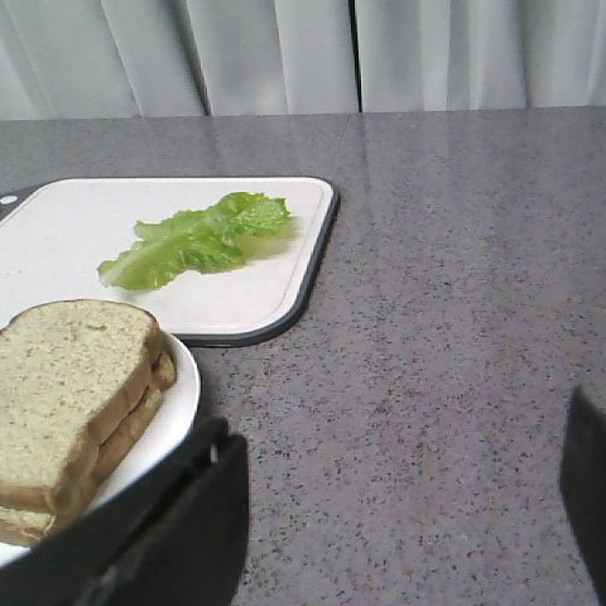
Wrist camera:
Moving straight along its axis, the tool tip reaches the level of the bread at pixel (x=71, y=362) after 22.0 cm.
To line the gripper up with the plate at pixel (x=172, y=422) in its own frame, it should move 12.9 cm left and 12.8 cm down.
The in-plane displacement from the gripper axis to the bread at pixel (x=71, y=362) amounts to 18.5 cm left and 9.4 cm down.
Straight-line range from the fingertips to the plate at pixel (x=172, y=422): 27.9 cm.
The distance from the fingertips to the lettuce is 41.8 cm.
